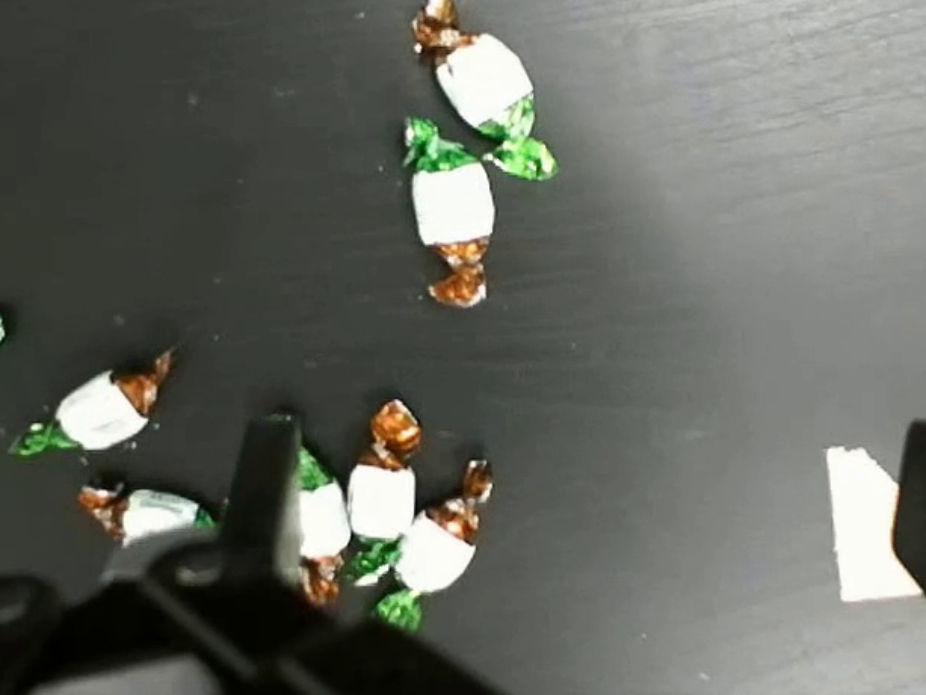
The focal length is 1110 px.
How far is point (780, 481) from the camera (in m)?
0.336
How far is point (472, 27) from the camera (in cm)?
31.7
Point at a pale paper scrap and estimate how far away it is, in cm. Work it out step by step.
Pixel: (866, 531)
Opposite edges: (862, 447), (882, 600)
Span in pixels = sqrt((882 - 862)^2 + (600 - 447)^2) = 154 px
True span: about 4.9 cm
Distance = focal length * true span / span in pixels = 1110 * 4.9 / 154 = 35.3 cm
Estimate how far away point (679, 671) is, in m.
0.350
